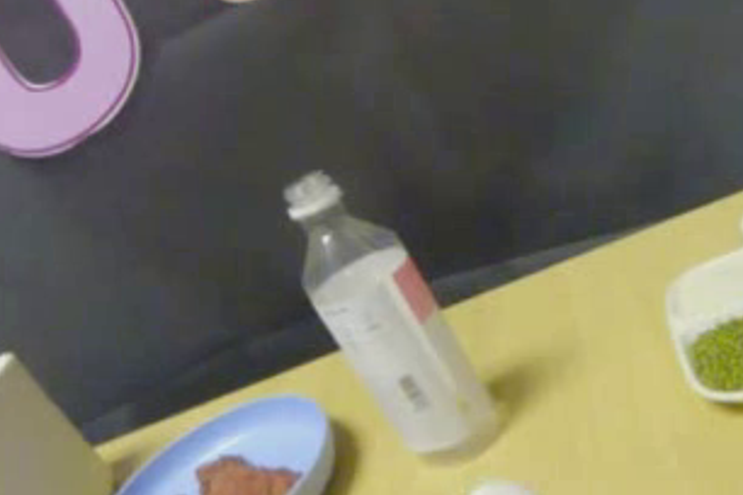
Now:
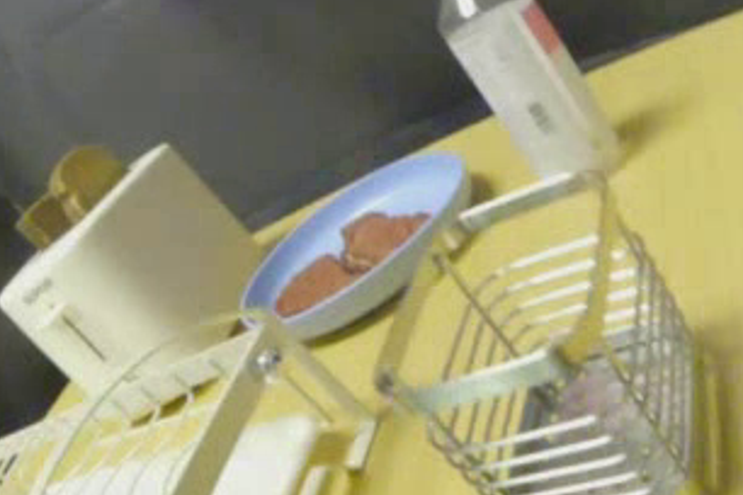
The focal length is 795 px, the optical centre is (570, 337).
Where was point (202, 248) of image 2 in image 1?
[49, 480]
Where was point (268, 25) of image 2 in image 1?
[124, 210]
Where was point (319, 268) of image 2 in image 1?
out of view
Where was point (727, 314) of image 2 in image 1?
out of view
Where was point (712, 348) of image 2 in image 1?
out of view
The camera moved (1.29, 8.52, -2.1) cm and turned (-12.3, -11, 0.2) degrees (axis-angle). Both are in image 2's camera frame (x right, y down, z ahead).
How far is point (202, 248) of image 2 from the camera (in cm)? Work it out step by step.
Same point in image 1: (49, 480)
Lens distortion: too large to triangulate
Depth: about 60.2 cm
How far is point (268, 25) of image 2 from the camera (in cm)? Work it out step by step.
Same point in image 1: (124, 210)
Lens distortion: too large to triangulate
Depth: about 77.0 cm
